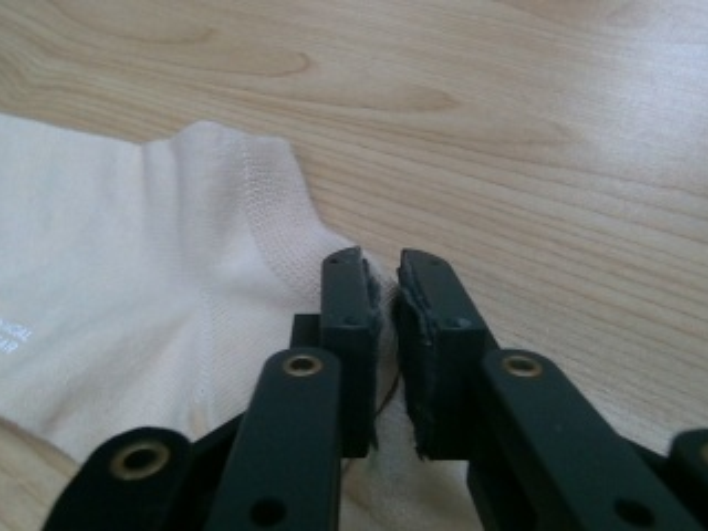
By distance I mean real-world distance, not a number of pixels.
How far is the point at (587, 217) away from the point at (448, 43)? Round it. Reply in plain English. The actual distance between the point at (587, 217) and the point at (448, 43) is close to 0.08 m.
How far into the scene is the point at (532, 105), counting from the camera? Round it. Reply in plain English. Relative to the camera, the point at (532, 105) sits at a depth of 0.14 m.
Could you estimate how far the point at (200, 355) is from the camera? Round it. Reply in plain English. Judging by eye, the point at (200, 355) is 0.10 m from the camera.
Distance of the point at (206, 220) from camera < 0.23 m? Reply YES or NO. YES
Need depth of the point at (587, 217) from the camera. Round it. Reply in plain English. Measured from the camera, the point at (587, 217) is 0.12 m away.
